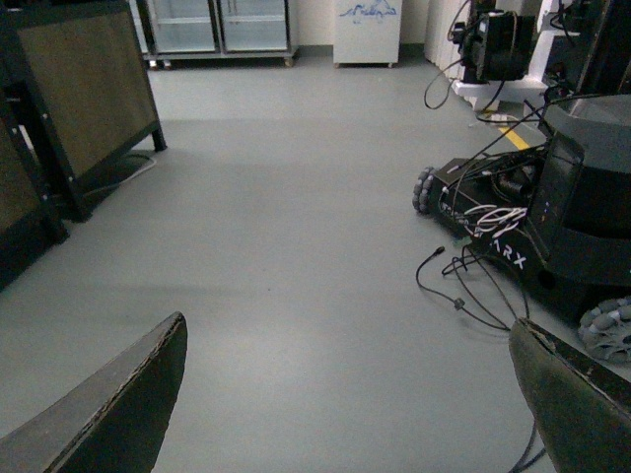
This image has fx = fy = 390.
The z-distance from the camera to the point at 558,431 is 8.2 centimeters.
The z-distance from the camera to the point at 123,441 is 7.2 centimeters.
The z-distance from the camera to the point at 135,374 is 7.5 centimeters.
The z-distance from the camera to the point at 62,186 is 127.1 centimeters.
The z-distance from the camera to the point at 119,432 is 7.0 centimeters.
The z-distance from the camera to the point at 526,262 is 85.0 centimeters.
